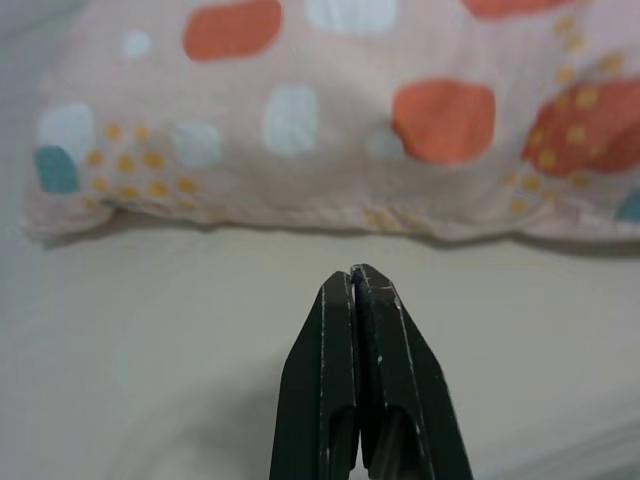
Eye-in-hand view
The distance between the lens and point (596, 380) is 25.3cm.
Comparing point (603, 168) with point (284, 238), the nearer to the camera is point (603, 168).
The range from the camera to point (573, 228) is 25.9cm.
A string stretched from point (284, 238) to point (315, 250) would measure 2.9cm.
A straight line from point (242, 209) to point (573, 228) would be 23.1cm long.
